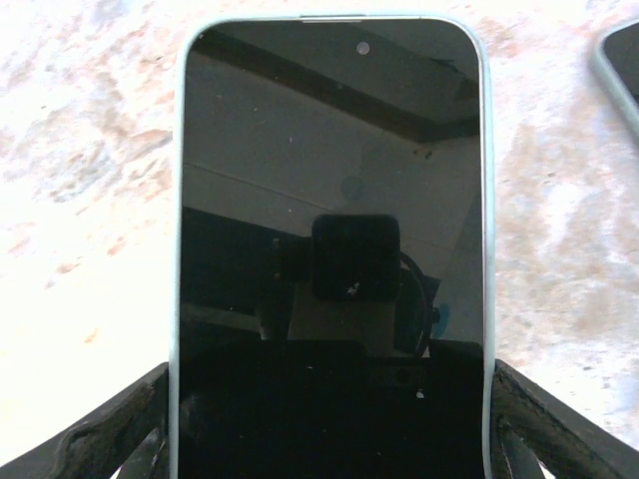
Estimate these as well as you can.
1. The point at (x=519, y=203) and the phone near (x=329, y=249): which one is nearer to the camera? Return JSON.
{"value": "phone near (x=329, y=249)"}
2. From where this photo was taken, how far away is the point at (x=226, y=343)? In millimetres, please. Roughly is fine. Return JSON.
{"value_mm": 89}
3. how far the pale case near (x=177, y=249) from the point at (x=165, y=171)
In millimetres, please. Roughly is fine. Return JSON.
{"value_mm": 217}
